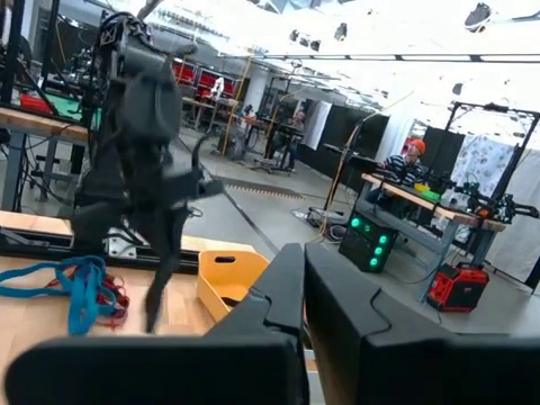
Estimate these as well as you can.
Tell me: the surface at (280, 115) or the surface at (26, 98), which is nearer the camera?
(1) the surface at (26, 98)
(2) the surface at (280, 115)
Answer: (1)
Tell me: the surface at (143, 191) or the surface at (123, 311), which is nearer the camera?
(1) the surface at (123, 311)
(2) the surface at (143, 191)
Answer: (2)
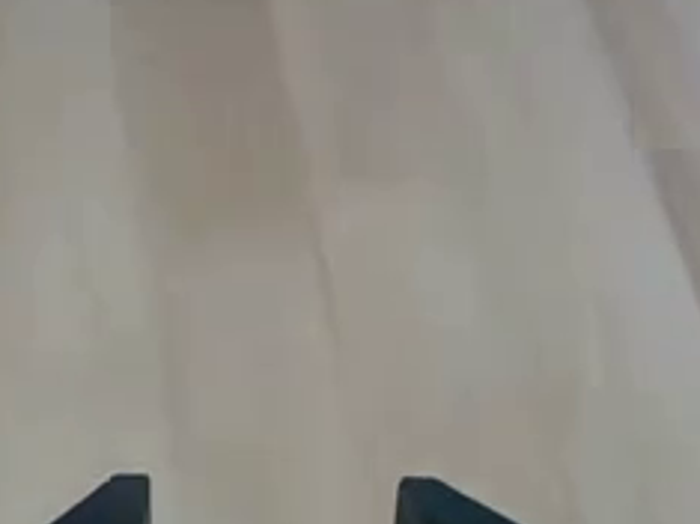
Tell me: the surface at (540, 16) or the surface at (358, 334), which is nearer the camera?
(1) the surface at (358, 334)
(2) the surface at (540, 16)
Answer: (1)
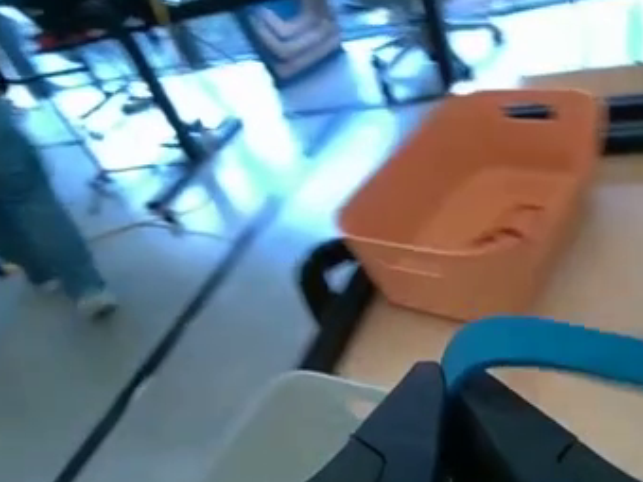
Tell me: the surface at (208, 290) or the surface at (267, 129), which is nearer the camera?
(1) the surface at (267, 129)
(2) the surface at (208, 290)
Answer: (2)
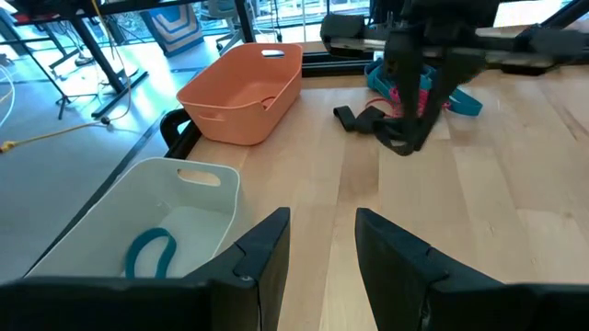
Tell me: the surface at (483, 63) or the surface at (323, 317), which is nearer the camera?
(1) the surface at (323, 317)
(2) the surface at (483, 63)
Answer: (2)
